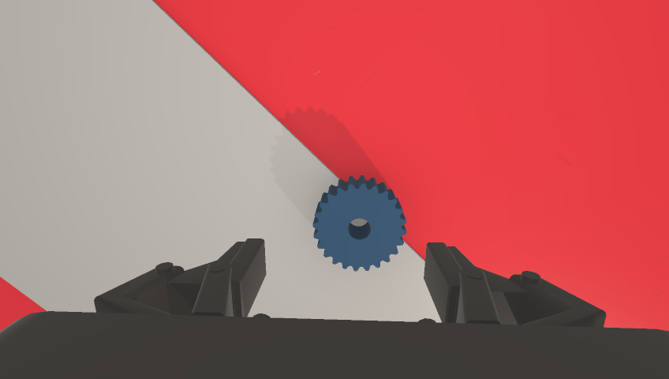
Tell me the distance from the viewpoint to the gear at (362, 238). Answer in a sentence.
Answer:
The gear at (362, 238) lies at roughly 0.198 meters from the camera.
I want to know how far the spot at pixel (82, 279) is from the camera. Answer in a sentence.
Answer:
From where the picture was taken, the spot at pixel (82, 279) is about 0.236 meters away.
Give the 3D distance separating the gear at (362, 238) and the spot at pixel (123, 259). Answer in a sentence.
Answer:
As the crow flies, the gear at (362, 238) to the spot at pixel (123, 259) is 0.162 meters.
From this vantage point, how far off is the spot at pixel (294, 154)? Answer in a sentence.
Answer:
Along the camera's viewing axis, the spot at pixel (294, 154) is 0.205 meters out.
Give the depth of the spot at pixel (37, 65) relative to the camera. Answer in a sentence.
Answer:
The range from the camera to the spot at pixel (37, 65) is 0.198 meters.
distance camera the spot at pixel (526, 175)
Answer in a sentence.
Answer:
The depth of the spot at pixel (526, 175) is 0.205 meters.
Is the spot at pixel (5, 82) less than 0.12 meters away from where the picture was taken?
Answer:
No.
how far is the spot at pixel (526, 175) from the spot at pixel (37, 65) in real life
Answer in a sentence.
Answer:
The estimated distance from the spot at pixel (526, 175) to the spot at pixel (37, 65) is 0.294 meters.
